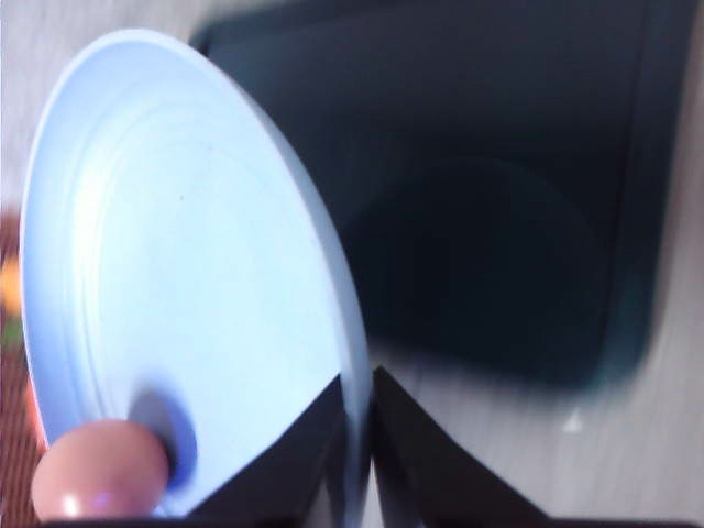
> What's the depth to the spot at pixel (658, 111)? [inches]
About 6.0 inches.
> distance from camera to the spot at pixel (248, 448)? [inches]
About 6.3 inches.
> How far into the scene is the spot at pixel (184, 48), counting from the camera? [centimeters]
About 12.6 centimeters.
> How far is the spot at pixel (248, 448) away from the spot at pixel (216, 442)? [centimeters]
About 2.0 centimeters.
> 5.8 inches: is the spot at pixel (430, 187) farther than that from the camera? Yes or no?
Yes.
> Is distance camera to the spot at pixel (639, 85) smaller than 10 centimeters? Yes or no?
No.
